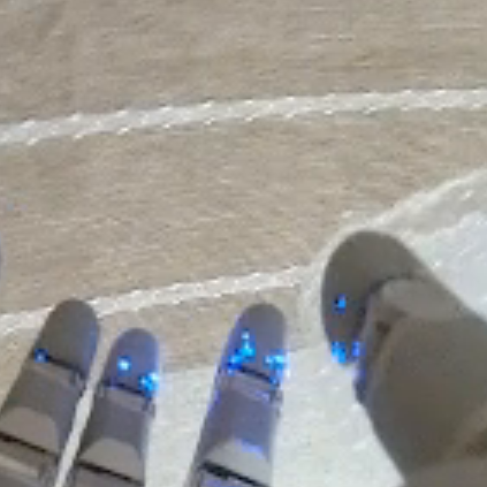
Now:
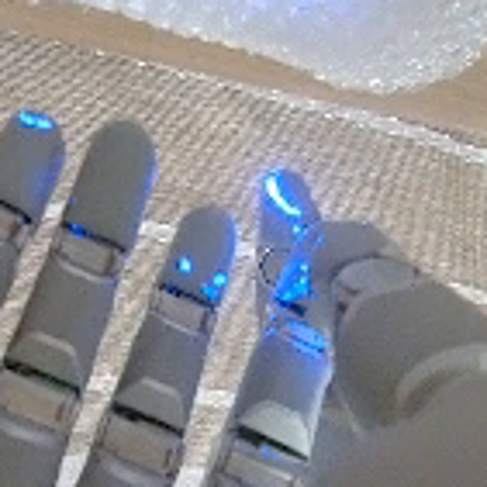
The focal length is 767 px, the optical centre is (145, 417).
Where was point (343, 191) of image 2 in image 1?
out of view
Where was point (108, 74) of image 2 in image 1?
out of view
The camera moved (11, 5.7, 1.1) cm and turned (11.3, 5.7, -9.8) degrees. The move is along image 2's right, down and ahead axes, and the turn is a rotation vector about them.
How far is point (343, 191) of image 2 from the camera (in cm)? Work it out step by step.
Same point in image 1: out of view, so can't triangulate
Depth ≈ 60.1 cm
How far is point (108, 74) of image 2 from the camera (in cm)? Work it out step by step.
Same point in image 1: out of view, so can't triangulate
Depth ≈ 52.3 cm
